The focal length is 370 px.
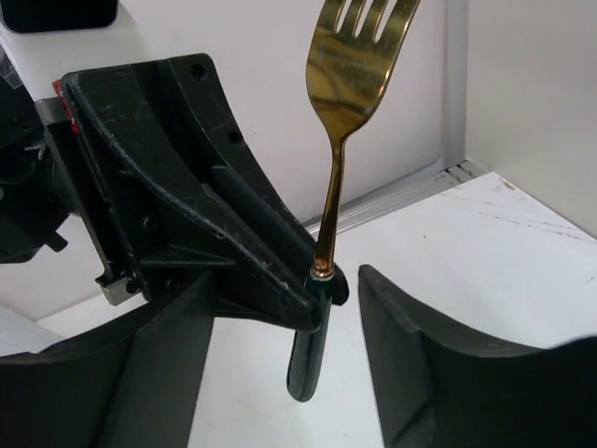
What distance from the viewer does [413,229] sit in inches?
27.30

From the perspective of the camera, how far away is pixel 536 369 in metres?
0.042

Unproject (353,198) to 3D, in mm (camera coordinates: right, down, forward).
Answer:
(126, -68, 887)

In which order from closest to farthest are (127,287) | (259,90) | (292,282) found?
(292,282) < (127,287) < (259,90)

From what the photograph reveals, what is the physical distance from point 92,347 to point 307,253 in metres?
0.084

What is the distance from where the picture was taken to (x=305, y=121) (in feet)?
2.383

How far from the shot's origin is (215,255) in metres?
0.147

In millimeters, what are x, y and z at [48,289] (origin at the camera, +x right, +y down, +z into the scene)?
(-518, 130, 748)

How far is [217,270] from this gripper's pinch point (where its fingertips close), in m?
0.029

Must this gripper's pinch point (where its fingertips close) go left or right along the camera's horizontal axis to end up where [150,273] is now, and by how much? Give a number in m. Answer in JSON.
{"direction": "left", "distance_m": 0.059}

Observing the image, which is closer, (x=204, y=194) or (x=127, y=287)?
(x=204, y=194)

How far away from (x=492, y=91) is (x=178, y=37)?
54.9 cm

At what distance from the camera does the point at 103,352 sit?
6.8 centimetres

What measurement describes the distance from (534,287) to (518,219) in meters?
0.149

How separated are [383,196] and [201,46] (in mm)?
468

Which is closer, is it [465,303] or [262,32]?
[465,303]

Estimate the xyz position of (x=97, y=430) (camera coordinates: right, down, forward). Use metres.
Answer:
(-0.037, 0.037, 0.066)

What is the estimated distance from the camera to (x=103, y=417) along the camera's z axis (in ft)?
0.214

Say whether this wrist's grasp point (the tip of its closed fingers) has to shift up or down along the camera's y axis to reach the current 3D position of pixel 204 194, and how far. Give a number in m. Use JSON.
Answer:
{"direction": "up", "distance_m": 0.031}

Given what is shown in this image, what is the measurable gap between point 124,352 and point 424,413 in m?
0.061

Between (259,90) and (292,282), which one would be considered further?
(259,90)

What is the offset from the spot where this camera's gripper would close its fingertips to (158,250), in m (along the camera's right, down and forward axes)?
(-0.056, -0.009, 0.009)

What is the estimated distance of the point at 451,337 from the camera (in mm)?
76

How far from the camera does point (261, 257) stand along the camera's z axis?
0.132 meters

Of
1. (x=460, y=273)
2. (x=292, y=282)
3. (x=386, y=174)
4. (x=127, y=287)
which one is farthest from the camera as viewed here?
(x=386, y=174)

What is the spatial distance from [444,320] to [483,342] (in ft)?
0.053

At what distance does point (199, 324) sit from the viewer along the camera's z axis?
0.124m
